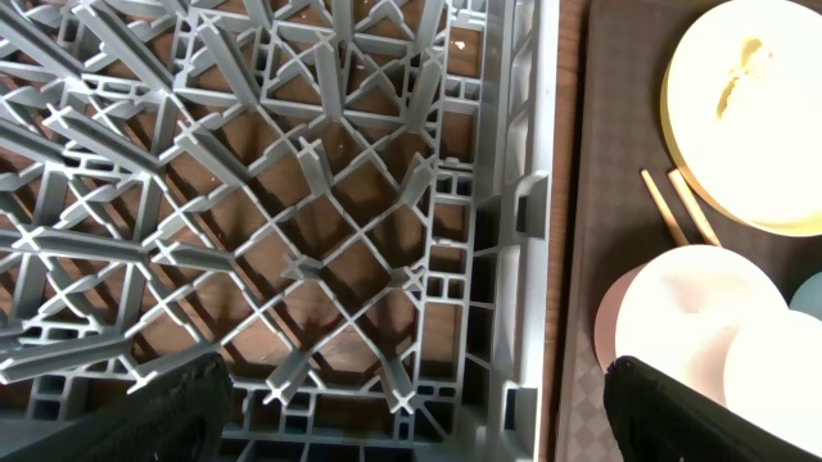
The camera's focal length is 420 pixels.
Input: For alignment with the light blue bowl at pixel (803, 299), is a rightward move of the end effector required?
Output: yes
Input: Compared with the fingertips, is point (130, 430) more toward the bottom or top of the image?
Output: bottom
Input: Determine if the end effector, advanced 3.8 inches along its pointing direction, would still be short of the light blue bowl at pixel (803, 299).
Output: yes
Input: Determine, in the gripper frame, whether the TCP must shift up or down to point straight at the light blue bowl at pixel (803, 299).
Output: down
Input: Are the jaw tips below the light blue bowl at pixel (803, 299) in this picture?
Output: yes
